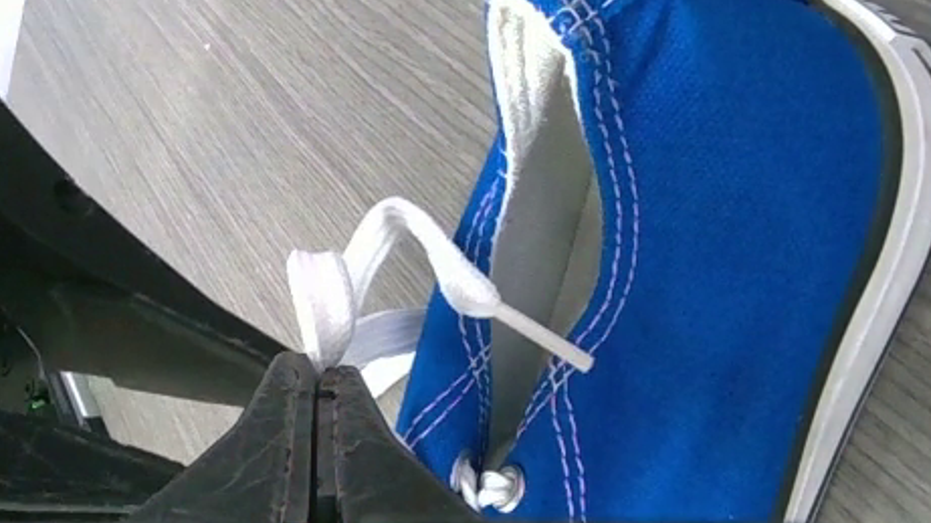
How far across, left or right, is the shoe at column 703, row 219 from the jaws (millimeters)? right 62
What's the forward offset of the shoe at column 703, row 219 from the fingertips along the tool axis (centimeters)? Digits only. 1.4
